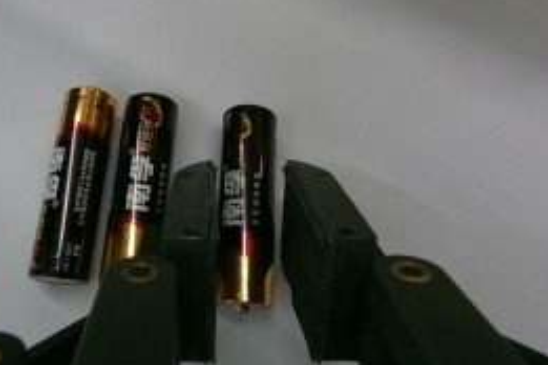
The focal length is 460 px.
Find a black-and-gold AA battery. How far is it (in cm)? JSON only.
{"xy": [74, 183], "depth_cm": 10.9}
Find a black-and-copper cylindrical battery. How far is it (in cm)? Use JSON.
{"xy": [152, 110], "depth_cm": 11.5}
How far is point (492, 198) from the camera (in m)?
0.117
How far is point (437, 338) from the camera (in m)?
0.055
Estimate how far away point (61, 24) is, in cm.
13.9
